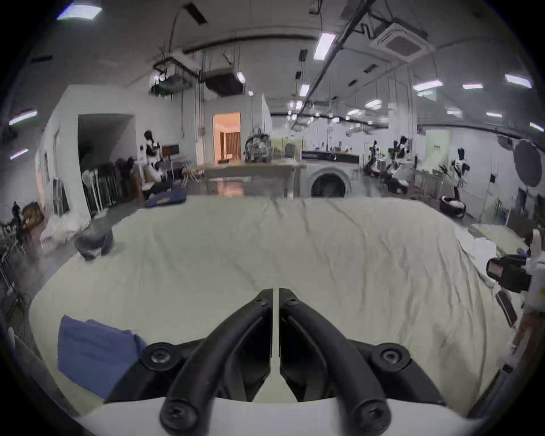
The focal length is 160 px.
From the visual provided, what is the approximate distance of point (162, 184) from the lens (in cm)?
294.1

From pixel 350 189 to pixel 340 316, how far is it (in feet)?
4.715

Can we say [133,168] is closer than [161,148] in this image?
Yes

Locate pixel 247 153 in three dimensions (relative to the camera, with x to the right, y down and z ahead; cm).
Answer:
(-22.4, -58.2, 135.8)

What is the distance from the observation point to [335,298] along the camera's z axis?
0.987ft

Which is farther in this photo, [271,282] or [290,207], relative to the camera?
[290,207]

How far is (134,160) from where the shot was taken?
252.9 cm

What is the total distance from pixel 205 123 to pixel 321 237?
6.839m

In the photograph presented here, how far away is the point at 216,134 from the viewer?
570.0cm

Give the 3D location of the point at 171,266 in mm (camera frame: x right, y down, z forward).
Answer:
(-261, 125, 351)

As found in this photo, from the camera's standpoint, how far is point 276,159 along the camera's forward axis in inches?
55.99

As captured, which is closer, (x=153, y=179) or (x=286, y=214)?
(x=286, y=214)

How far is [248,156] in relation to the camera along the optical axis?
1364mm

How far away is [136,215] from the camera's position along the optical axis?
0.603 metres

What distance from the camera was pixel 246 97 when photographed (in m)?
5.007

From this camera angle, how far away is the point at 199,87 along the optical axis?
436.5cm

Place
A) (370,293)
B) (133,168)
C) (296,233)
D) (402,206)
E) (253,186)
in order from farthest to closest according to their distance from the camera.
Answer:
1. (133,168)
2. (253,186)
3. (402,206)
4. (296,233)
5. (370,293)

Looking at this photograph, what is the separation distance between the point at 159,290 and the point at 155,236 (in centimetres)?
26.3

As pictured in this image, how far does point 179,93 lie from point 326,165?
6.370 metres

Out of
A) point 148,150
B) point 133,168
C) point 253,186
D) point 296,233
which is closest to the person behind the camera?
point 296,233

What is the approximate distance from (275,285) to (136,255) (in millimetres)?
416

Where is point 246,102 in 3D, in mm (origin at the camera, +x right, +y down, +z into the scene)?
(-1009, -4420, 5092)

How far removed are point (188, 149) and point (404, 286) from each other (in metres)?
6.436
